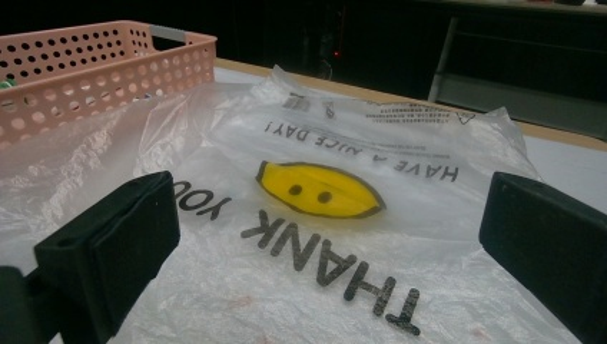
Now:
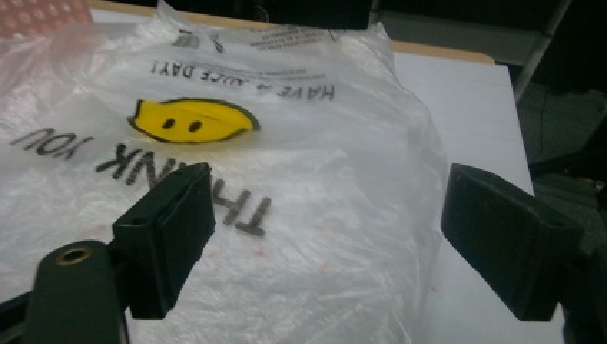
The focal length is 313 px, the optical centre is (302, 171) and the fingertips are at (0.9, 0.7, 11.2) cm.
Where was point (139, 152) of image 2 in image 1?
[283, 223]
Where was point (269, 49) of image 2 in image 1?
[386, 122]
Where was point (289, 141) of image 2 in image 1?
[424, 225]
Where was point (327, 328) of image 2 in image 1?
out of view
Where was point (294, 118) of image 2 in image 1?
[417, 197]
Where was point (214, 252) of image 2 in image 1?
out of view
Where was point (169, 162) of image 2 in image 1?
[314, 238]
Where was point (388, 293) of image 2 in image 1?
out of view
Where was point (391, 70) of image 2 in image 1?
[528, 161]
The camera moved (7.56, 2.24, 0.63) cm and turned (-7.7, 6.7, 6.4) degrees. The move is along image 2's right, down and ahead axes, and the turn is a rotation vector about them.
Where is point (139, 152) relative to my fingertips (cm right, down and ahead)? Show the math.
Same point in image 1: (283, 223)
Lens distortion: small
With the camera's turn undone = (283, 223) rotated by (7.7, -6.7, -6.4) degrees = (250, 185)
Shift in x = 250 - 139 = 111 px
Pixels from centre = 250 - 302 = -52 px
Depth = (focal length · move right - pixels from centre · move ahead) / shift = (313 · 7.56 - (-52) · 0.63) / 111 = (2366.28 - (-32.76)) / 111 = 2399.04 / 111 = 21.6 cm
Right of the camera ≈ -11.4 cm
Down from the camera ≈ -1.3 cm
Offset = (right, down, depth) - fingertips = (-11.4, -1.3, 21.6) - (0.9, 0.7, 11.2) = (-12.3, -2.0, 10.4) cm
Is that point where the fingertips would close? no
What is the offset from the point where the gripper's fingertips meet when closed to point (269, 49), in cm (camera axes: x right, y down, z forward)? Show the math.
Same point in image 1: (386, 122)
Lens distortion: small
With the camera's turn undone = (386, 122) rotated by (7.7, -6.7, -6.4) degrees = (342, 72)
Shift in x = 342 - 269 = 73 px
Pixels from centre = 342 - 302 = 40 px
Depth = (focal length · move right - pixels from centre · move ahead) / shift = (313 · 7.56 - 40 · 0.63) / 73 = (2366.28 - 25.2) / 73 = 2341.08 / 73 = 32.1 cm
Right of the camera = (x - centre x) · depth / focal length = (269 - 302) · 32.1 / 313 = -3.4 cm
Down from the camera = (y - centre y) · depth / focal length = (49 - 171) · 32.1 / 313 = -12.5 cm
Offset = (right, down, depth) - fingertips = (-3.4, -12.5, 32.1) - (0.9, 0.7, 11.2) = (-4.3, -13.2, 20.9) cm
Is that point where the fingertips would close? no
